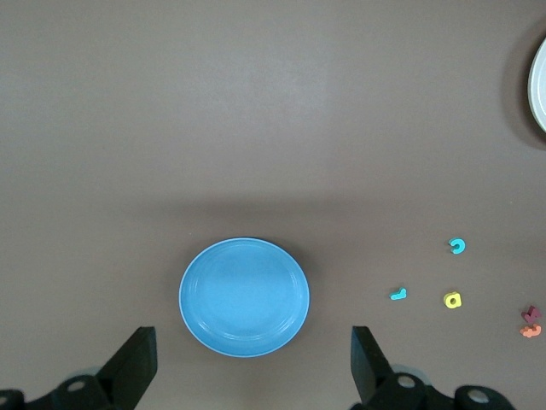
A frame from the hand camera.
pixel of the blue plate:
column 244, row 296
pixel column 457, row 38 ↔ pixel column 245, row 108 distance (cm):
31
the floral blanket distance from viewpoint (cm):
not found
